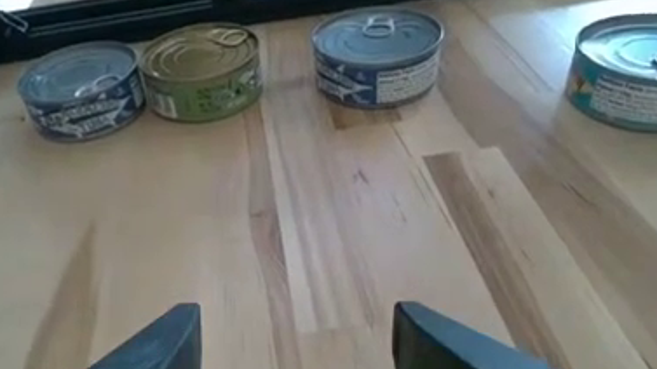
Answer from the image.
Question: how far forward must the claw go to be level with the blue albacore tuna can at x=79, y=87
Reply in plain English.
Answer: About 0.291 meters.

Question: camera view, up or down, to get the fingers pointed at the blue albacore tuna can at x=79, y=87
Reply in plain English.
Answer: Go up to aim at the blue albacore tuna can at x=79, y=87.

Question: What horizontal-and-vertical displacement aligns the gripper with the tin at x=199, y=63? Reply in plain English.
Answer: 0.047 meters to the left and 0.026 meters up to line up with the tin at x=199, y=63.

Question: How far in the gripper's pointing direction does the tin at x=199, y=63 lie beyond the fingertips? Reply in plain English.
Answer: Something like 0.304 meters.

